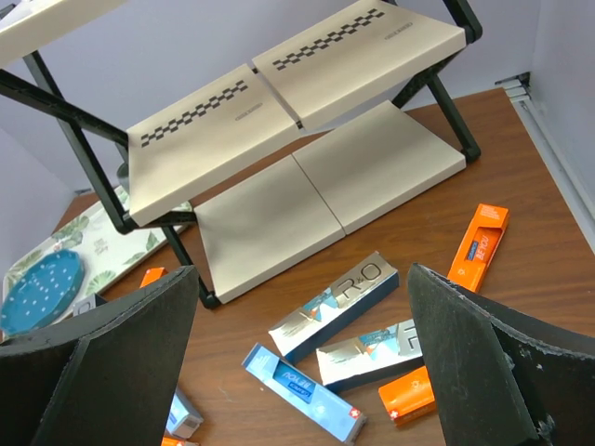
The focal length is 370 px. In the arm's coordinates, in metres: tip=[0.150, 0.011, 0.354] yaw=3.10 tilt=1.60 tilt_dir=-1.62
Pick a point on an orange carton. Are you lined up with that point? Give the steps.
Orange carton: at (488, 225)
Going straight down, the gripper lands at: (412, 444)
Offset right in the picture ≈ 0.151 m
Offset up in the picture ≈ 0.243 m
Picture right, in the arm's axes = (cos(yaw), sin(yaw)) = (cos(3.10), sin(3.10)) = (-0.999, 0.042)
Picture up, in the arm's axes = (-sin(yaw), cos(yaw)) = (-0.042, -0.999)
Move = offset right × picture right + offset up × picture up = 0.151 × (-0.999, 0.042) + 0.243 × (-0.042, -0.999) = (-0.161, -0.236) m
Target = tip + move = (0.150, 0.011) + (-0.161, -0.236) = (-0.011, -0.225) m
Distance to move = √((-0.161)² + (-0.236)²) = 0.286 m
Lined up (within 0.02 m)? 0.286 ≥ 0.02, so no
